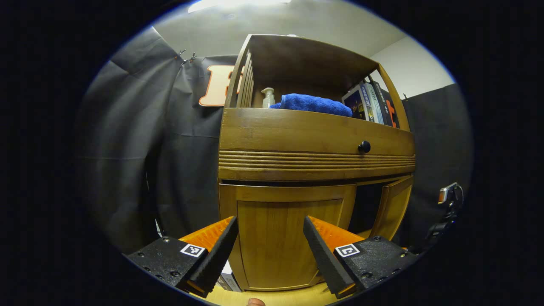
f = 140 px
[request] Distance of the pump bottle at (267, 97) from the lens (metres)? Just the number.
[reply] 0.462
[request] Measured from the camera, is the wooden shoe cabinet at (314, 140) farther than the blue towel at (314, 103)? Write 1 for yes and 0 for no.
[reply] 0
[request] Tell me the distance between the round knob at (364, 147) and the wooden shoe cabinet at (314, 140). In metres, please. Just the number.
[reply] 0.104
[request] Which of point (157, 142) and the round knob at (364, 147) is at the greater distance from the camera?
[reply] point (157, 142)
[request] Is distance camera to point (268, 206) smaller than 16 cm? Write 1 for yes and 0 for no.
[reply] 0
